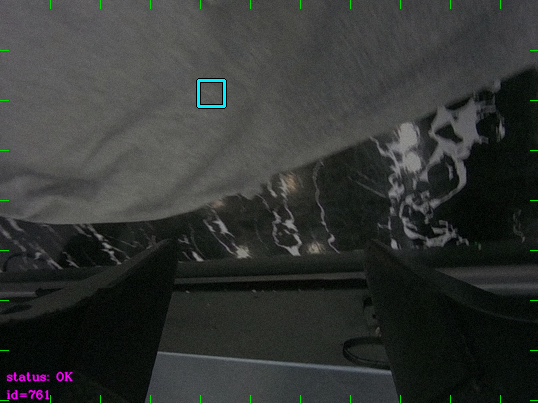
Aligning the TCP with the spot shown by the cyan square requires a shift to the left.
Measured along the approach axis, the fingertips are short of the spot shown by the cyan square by 12.5 centimetres.
